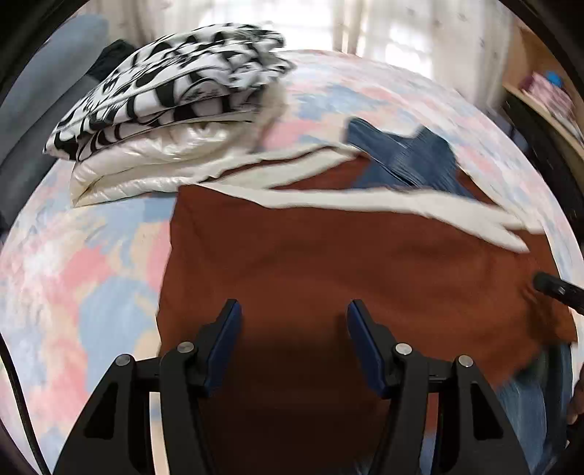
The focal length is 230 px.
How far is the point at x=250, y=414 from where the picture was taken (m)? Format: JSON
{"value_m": 0.100}
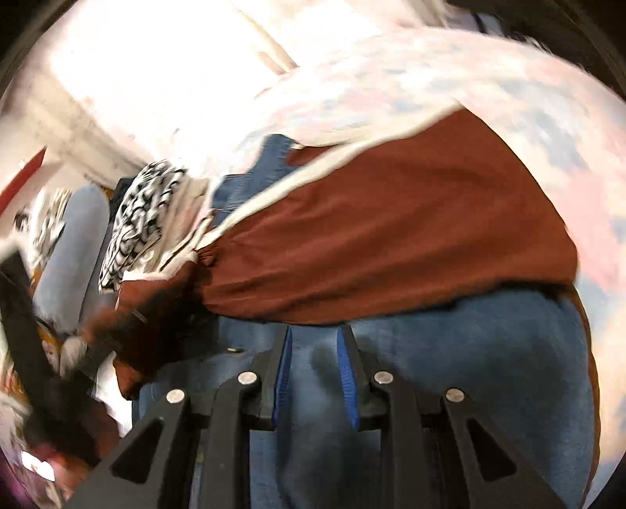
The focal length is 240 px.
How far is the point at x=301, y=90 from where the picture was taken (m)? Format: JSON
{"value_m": 0.557}
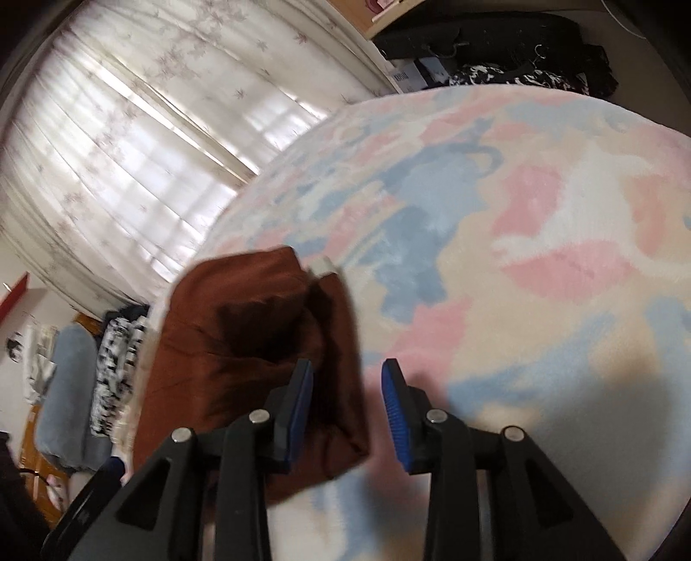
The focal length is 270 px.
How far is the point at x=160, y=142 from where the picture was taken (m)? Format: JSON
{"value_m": 0.886}
